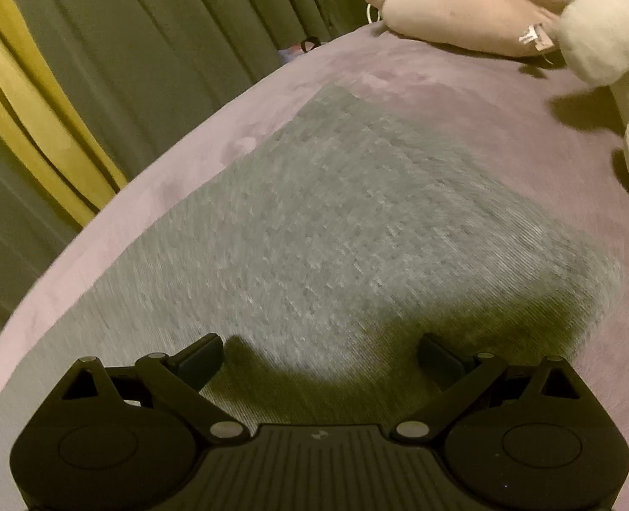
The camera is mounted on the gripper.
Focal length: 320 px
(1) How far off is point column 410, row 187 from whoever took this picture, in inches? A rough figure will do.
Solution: The range from the camera to point column 410, row 187 is 7 in.
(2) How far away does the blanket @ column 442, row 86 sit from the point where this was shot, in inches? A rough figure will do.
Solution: The blanket @ column 442, row 86 lies at roughly 9 in from the camera.
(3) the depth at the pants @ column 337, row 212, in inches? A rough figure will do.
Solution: The camera sees the pants @ column 337, row 212 at a depth of 7 in.
